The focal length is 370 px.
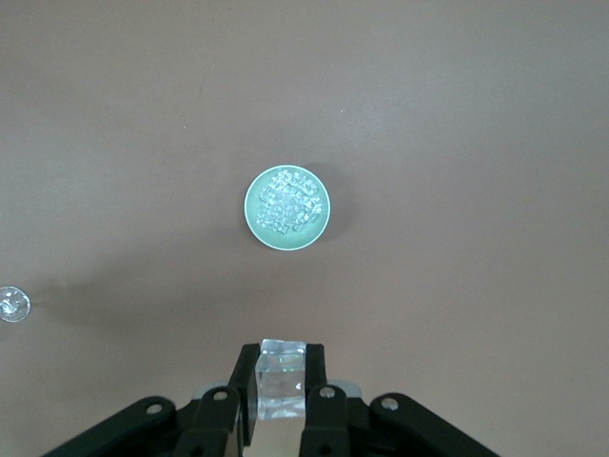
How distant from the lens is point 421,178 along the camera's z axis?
0.610m

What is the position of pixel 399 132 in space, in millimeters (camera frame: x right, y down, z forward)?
(150, -158, 599)

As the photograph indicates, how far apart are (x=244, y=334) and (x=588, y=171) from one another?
647 mm

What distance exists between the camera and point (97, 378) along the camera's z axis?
70.3cm

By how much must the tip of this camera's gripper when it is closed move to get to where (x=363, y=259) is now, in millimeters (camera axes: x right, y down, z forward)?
(110, -9, 474)

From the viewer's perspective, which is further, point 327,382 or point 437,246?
point 437,246

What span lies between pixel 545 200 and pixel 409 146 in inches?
9.65

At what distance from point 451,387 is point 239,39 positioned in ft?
2.324

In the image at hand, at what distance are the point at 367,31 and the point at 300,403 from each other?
58.3 centimetres

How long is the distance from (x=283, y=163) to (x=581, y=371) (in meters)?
0.649

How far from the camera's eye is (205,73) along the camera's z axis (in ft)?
1.957

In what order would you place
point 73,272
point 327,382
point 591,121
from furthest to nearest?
point 73,272, point 591,121, point 327,382

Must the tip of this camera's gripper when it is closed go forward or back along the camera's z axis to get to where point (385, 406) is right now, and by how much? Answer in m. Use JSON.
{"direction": "back", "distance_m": 0.057}

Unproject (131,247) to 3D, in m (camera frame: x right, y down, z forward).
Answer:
(-0.312, 0.030, 0.653)

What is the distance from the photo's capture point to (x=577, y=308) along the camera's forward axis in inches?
25.06

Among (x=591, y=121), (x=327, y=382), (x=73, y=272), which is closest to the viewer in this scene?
(x=327, y=382)

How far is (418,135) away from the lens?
598 mm

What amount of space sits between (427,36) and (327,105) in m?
0.186

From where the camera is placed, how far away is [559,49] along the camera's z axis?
567 millimetres

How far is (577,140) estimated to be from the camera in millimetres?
588

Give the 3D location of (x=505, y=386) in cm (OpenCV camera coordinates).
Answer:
(36.4, 28.5, 66.7)

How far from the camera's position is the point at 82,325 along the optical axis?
2.244 ft

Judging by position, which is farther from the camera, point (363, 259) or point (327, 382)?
point (363, 259)

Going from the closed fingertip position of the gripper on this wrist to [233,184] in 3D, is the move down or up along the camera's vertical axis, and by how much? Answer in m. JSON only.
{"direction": "up", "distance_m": 0.137}

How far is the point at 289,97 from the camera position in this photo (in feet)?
1.959

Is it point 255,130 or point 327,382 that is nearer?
point 327,382

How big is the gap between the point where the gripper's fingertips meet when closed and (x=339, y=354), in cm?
53.8
